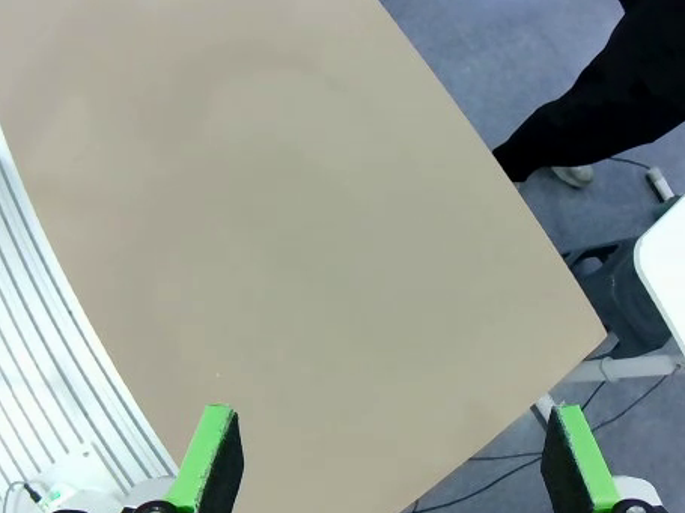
I want to know how far pixel (602, 229) is from the camera. Give it in m. Return JSON.
=> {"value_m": 1.832}
how far away is pixel (481, 286) from the camera in this shot
Give it in m. Return JSON.
=> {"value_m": 0.730}
At what distance from the camera does pixel (331, 492) appear? Give it in m. Return JSON.
=> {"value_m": 0.630}
Estimate the camera's range to pixel (351, 206). Give it in m. Return JSON.
=> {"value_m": 0.723}
Pick the nearer of pixel (163, 8) and pixel (255, 435). Return JSON.
=> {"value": "pixel (255, 435)"}
So how far is pixel (481, 286) from pixel (163, 8)? Give it in m. Return JSON.
=> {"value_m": 0.626}
Roughly how far is pixel (331, 492) from pixel (255, 435) in the actual scene? Give it in m. Return JSON.
=> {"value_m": 0.118}
